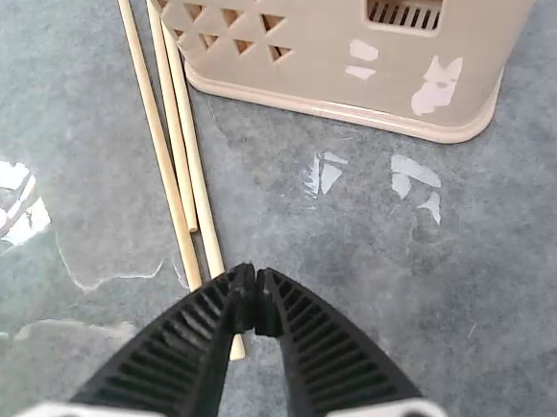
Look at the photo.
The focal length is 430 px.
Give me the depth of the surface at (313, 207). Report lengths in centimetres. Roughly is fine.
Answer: Approximately 18 cm
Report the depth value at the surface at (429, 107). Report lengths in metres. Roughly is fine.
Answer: Approximately 0.17 m
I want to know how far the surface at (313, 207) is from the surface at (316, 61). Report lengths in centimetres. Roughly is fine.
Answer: Approximately 6 cm
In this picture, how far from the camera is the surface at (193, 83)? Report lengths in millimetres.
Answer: Approximately 216 mm
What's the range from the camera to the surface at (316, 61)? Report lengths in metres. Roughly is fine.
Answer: Approximately 0.17 m
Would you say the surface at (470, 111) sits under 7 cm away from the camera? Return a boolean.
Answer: False
